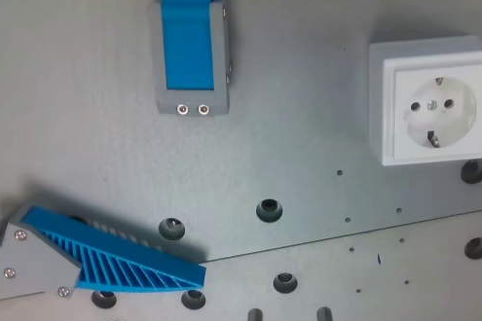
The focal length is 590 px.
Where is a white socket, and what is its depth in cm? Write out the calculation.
Location: (430, 85)
Endpoints: (433, 40), (433, 161)
Span in pixels = 161 - 40 = 121 px
True span ≈ 7.1 cm
Distance = focal length · true span / span in pixels = 590 · 7.1 / 121 = 34.6 cm
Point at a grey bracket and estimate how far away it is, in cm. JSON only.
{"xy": [19, 267], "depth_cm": 38.8}
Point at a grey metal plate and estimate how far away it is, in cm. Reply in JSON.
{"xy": [65, 127], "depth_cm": 38.4}
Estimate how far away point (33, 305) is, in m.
0.450
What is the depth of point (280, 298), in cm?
44.8
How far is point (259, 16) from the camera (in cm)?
35.2
